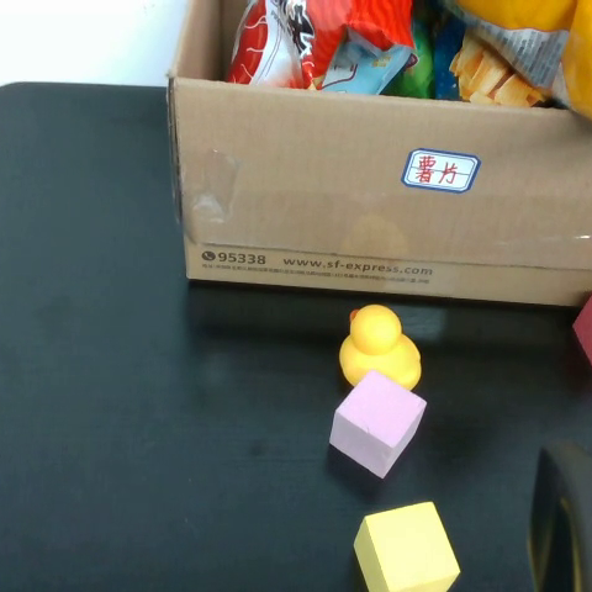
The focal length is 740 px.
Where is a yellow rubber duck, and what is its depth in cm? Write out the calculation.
Position in the image: (376, 345)
Opposite edges: (344, 343), (416, 348)
Span in the image = √((416 − 344)² + (348 − 343)²) = 72 px
Physical span ≈ 4.4 cm
Depth = focal length × physical span ÷ span in the image = 740 × 4.4 ÷ 72 = 45.2 cm
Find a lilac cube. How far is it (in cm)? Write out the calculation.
Position in the image: (376, 419)
Opposite edges: (352, 457), (399, 386)
Span in the image = √((399 − 352)² + (457 − 386)²) = 85 px
Physical span ≈ 4.8 cm
Depth = focal length × physical span ÷ span in the image = 740 × 4.8 ÷ 85 = 41.8 cm
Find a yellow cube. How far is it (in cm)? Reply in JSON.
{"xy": [401, 545], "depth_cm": 35.3}
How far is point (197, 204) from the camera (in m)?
0.44
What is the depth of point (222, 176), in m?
0.42
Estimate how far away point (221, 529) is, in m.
0.39
